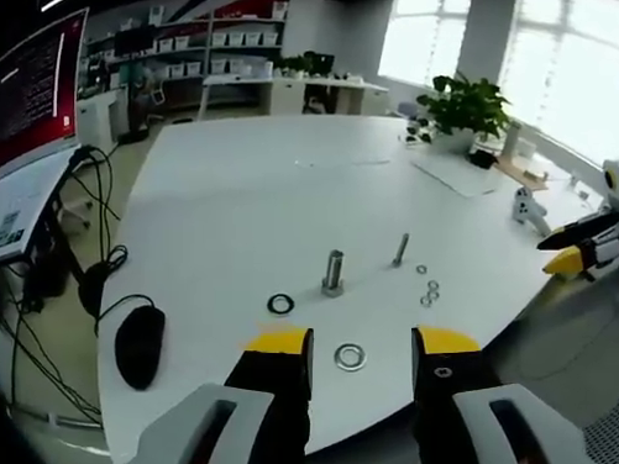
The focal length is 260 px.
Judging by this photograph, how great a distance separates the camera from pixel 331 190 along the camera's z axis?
58.9cm

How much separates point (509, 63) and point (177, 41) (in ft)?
18.722

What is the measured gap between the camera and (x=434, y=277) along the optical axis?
38.6cm

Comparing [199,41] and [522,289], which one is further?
[199,41]

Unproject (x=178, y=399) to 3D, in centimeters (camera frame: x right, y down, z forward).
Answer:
(-15.4, 18.3, 21.8)

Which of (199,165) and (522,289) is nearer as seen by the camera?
(522,289)

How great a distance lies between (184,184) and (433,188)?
644 millimetres

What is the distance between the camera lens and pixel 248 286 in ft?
1.174

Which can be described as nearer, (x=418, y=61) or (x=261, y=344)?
(x=261, y=344)

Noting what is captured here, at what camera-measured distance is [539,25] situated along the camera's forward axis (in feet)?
3.829

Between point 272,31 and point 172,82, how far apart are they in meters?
2.305

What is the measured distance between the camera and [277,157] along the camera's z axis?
0.727 m

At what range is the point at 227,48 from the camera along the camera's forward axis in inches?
163.38

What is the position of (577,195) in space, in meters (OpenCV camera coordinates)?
(1.389, -0.166, 0.813)

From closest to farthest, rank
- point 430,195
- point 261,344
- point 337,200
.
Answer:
point 261,344, point 337,200, point 430,195

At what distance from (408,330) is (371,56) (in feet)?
16.284

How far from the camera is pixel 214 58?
13.776 feet

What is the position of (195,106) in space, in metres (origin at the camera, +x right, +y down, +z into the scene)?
(-2.412, -2.424, 4.499)

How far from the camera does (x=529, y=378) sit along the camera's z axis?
7.81 inches

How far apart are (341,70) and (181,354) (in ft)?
18.790

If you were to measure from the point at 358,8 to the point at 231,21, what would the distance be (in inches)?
104.15

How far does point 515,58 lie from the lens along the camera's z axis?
1600 mm

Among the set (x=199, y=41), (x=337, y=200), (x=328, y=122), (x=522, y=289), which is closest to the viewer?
(x=522, y=289)
